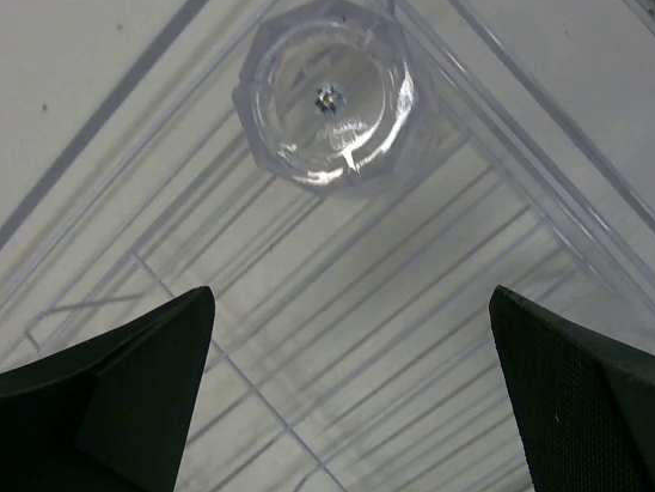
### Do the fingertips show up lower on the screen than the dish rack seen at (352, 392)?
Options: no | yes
no

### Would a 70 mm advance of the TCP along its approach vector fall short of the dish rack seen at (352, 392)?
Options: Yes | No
No

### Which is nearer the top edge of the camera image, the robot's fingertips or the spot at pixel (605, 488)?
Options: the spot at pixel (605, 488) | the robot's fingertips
the robot's fingertips

